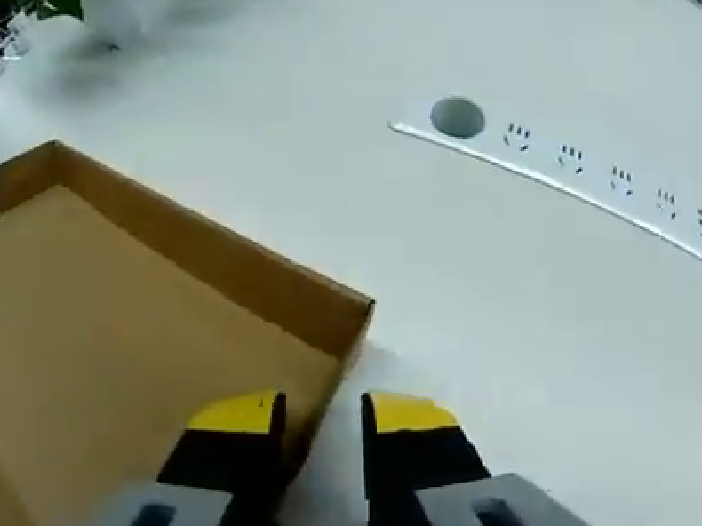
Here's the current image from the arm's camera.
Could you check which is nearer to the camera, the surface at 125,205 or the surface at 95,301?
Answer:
The surface at 95,301.
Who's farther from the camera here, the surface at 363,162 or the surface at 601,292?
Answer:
The surface at 363,162.
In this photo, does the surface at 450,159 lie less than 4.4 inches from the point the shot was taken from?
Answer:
No.
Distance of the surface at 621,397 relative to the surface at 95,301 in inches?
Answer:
11.7 inches.
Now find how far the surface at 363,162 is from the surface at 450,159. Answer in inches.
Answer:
2.3 inches.
